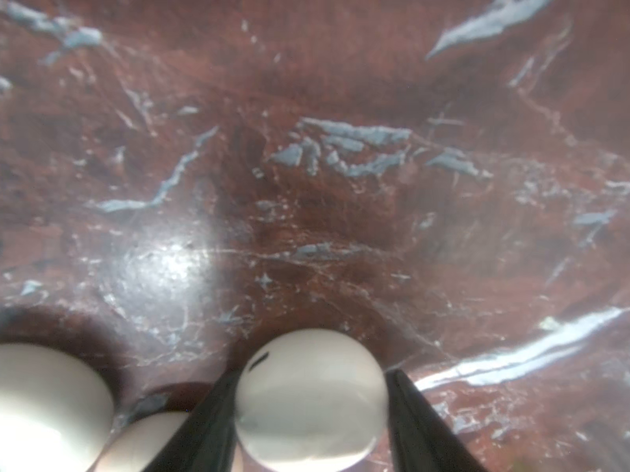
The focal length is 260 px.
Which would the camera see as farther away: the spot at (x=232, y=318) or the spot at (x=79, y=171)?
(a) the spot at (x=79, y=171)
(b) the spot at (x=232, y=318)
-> (b) the spot at (x=232, y=318)
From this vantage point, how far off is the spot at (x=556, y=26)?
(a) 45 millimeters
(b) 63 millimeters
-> (b) 63 millimeters
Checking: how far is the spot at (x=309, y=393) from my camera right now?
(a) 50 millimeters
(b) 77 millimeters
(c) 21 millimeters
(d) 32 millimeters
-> (b) 77 millimeters
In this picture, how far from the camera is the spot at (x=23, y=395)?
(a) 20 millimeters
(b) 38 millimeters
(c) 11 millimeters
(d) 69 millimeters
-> (d) 69 millimeters
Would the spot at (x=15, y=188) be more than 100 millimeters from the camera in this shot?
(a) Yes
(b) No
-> (b) No
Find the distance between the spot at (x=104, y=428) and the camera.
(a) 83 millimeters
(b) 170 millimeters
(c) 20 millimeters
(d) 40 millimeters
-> (a) 83 millimeters
